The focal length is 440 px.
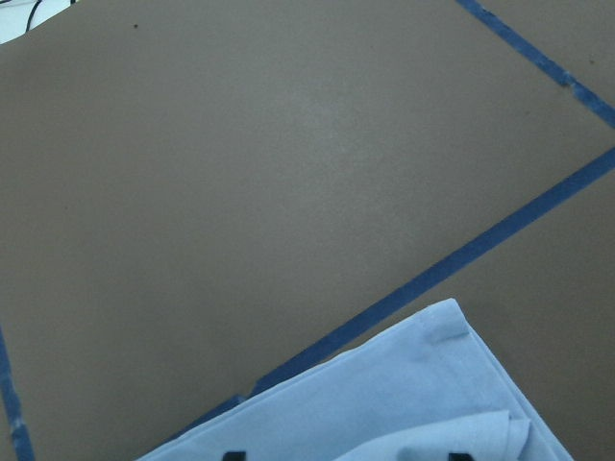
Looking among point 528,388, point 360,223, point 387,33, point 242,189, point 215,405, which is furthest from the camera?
point 387,33

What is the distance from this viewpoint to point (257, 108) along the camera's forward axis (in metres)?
0.323

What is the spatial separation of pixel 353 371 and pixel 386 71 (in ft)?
0.670

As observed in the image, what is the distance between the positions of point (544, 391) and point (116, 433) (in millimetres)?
227

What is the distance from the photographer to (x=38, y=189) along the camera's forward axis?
13.20 inches

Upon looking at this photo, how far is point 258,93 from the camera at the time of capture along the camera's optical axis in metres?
0.328

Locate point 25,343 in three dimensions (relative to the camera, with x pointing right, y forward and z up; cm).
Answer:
(-18.1, 28.3, -7.3)

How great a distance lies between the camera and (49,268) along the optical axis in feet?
0.996

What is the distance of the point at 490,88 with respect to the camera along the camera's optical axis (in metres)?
0.289

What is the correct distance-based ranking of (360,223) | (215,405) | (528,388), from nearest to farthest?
(528,388), (215,405), (360,223)

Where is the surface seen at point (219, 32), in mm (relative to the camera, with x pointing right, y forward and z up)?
(-73, 364, 161)

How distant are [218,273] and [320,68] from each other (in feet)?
0.547

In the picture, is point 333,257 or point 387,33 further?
point 387,33

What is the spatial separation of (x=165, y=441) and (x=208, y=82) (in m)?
0.251

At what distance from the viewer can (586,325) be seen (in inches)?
8.74

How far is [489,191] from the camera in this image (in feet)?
0.855

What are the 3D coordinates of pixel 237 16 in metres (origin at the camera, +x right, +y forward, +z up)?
(-0.059, 0.367, 0.176)

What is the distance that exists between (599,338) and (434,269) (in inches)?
3.34

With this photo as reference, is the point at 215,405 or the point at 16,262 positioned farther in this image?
the point at 16,262

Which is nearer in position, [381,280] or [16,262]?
[381,280]

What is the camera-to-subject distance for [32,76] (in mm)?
391

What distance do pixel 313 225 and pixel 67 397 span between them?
0.178 metres

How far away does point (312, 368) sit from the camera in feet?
0.780
